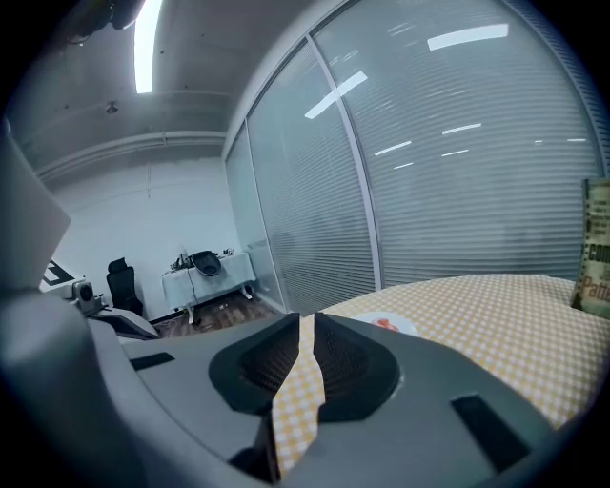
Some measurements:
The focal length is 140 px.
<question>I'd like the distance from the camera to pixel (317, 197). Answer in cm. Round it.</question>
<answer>86 centimeters</answer>
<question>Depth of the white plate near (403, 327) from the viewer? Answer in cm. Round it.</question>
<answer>24 centimeters</answer>
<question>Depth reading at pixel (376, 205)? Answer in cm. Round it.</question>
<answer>61 centimeters</answer>
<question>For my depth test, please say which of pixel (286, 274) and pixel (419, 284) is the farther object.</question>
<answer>pixel (286, 274)</answer>
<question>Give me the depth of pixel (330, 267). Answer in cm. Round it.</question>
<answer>92 centimeters</answer>
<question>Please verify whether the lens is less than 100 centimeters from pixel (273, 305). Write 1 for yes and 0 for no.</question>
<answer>0</answer>
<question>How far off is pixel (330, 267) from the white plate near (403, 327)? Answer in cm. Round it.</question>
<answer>68 centimeters</answer>
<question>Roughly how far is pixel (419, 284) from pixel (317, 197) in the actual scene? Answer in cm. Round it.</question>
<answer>69 centimeters</answer>
